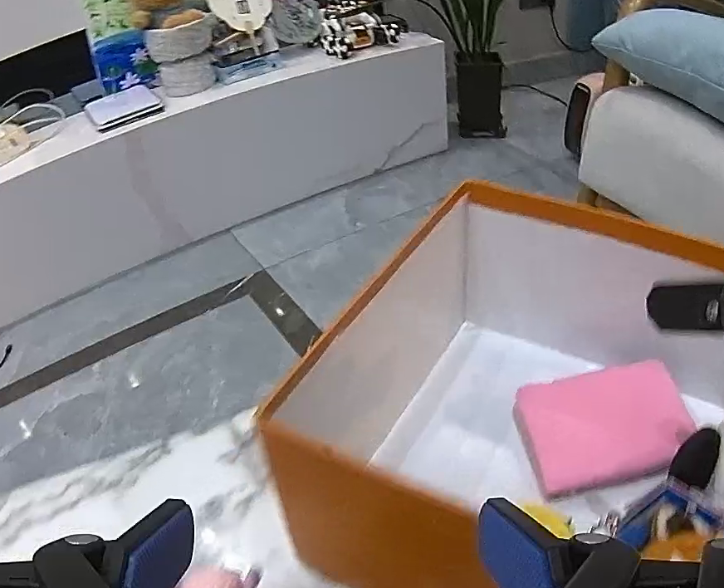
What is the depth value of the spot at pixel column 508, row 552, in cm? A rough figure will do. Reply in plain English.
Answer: The spot at pixel column 508, row 552 appears at a camera distance of 12 cm.
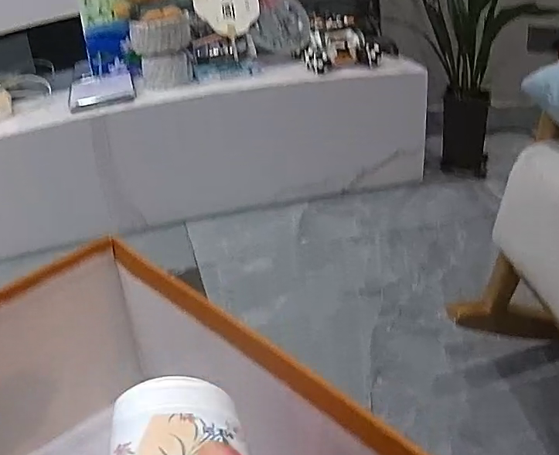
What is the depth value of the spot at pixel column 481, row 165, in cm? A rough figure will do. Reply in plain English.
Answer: The spot at pixel column 481, row 165 appears at a camera distance of 152 cm.
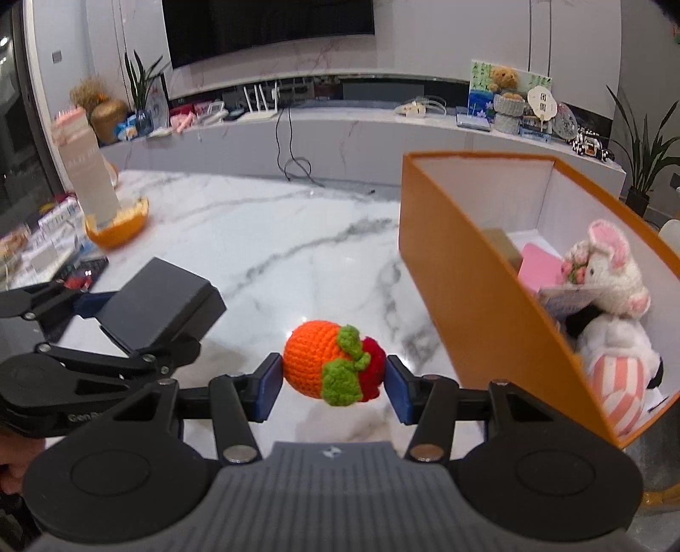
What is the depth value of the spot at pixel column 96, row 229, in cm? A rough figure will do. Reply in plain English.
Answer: The spot at pixel column 96, row 229 appears at a camera distance of 41 cm.
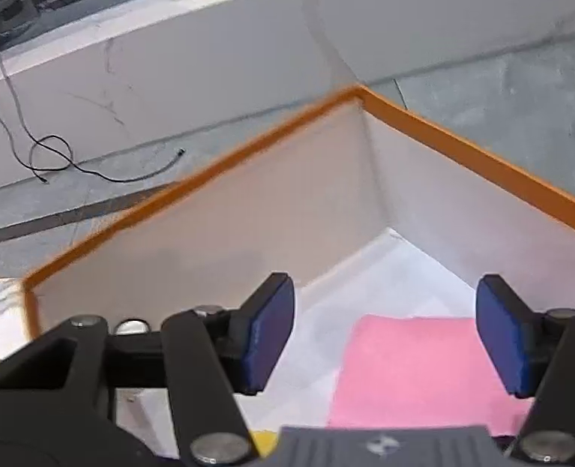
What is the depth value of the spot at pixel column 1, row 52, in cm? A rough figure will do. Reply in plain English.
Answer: The spot at pixel column 1, row 52 appears at a camera distance of 142 cm.
